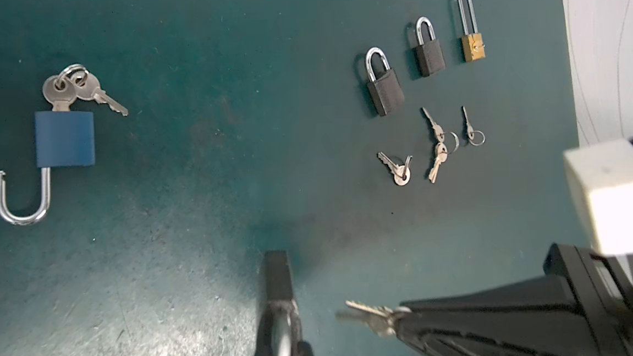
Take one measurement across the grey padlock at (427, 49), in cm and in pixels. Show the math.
Physical size ≈ 5.5 cm
Edges: (420, 17), (433, 72)
Size in the image = sqrt((433 - 420)^2 + (72 - 17)^2) = 57 px
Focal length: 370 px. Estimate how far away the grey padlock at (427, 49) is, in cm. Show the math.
Depth = focal length * physical size / size in the image = 370 * 5.5 / 57 = 35.7 cm
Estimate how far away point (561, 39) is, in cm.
56.1
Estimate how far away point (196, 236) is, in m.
0.218
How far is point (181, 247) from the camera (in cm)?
21.2
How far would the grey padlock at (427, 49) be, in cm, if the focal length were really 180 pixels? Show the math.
Depth = focal length * physical size / size in the image = 180 * 5.5 / 57 = 17.4 cm
